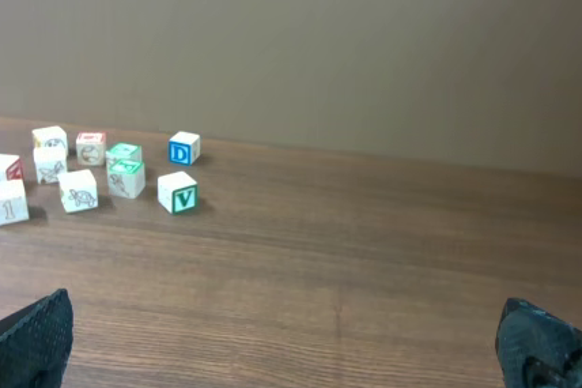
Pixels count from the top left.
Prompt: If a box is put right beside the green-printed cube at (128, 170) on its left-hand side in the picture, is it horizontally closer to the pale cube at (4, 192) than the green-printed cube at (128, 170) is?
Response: Yes

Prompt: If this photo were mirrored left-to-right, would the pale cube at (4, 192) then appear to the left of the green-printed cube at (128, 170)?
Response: No

